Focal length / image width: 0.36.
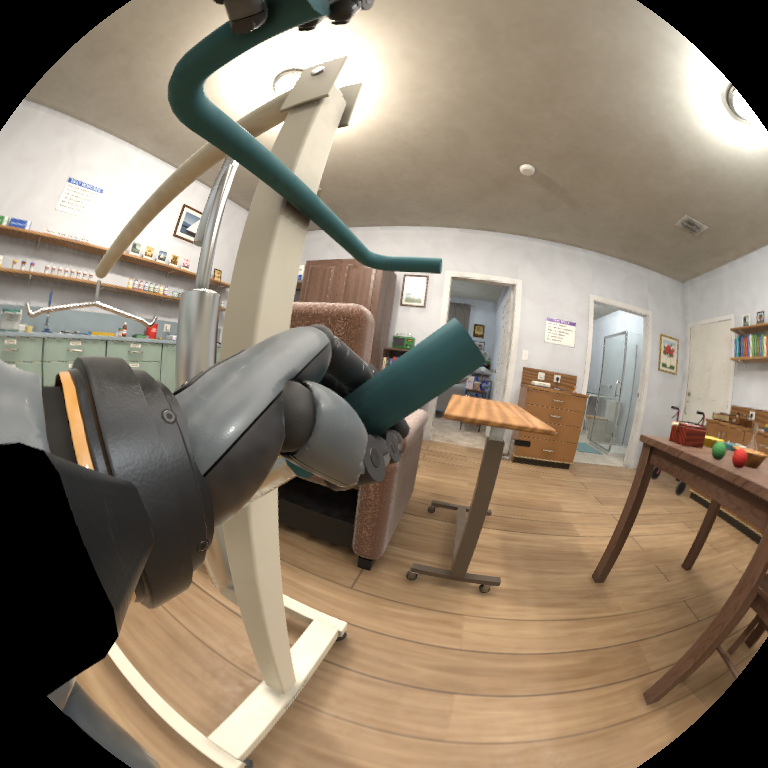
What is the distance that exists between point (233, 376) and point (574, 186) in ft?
9.664

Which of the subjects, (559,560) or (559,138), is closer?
(559,560)

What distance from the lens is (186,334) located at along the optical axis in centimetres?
28.3

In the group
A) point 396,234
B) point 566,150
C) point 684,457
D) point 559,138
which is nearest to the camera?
point 684,457

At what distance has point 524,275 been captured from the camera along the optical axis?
9.528ft

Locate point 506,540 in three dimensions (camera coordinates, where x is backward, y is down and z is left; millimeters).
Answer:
(-1285, 882, -691)

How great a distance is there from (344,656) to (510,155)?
310.3 cm

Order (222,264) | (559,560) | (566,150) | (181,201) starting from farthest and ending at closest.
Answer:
(222,264) > (181,201) > (566,150) > (559,560)

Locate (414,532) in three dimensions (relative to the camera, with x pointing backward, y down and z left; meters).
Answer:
(-1.352, 0.807, -0.166)

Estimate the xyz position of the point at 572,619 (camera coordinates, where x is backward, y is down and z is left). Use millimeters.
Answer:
(-633, 945, -756)

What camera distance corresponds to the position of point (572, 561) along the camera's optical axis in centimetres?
102.0

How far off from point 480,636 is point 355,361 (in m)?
1.086

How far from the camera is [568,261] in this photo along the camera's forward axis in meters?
2.717

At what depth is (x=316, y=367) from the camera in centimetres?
10.7

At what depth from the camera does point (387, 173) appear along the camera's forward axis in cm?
215.8

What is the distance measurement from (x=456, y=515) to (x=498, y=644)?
3.216 feet

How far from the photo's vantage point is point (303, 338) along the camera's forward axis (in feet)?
0.356

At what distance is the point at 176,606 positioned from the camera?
1.739 ft

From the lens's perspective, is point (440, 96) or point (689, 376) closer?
point (440, 96)

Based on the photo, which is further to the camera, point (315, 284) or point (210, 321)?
point (315, 284)

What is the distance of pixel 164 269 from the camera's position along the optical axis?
2.027 meters

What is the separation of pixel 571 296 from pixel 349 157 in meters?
2.918

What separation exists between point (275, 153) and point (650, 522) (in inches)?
108.54
